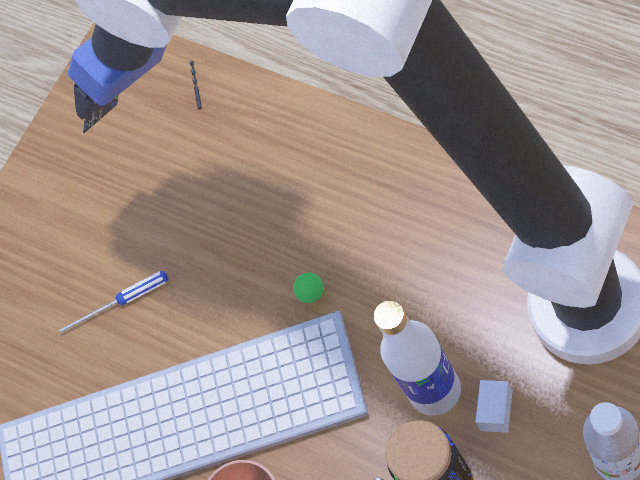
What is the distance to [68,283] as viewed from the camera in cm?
196.8

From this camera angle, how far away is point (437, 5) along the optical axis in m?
1.293

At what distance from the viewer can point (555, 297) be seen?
5.293 ft

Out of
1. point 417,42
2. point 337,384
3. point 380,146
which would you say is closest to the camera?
point 417,42

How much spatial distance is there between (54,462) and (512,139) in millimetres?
740

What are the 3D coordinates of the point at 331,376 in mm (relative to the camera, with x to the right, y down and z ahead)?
(13, 155, 1810)

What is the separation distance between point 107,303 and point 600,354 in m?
0.604

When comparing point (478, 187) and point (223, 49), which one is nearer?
point (478, 187)

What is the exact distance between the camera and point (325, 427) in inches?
70.60

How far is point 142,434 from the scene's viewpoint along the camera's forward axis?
1.839 m

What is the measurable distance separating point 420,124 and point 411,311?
2.775 ft

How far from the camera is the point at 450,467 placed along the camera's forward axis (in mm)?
1623

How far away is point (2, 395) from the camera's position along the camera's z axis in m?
1.928

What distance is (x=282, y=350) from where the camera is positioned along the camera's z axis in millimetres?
1839

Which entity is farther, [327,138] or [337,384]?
[327,138]

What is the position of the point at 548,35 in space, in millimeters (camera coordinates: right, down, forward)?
(377, -337, 2636)

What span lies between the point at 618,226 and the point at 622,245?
0.225 metres
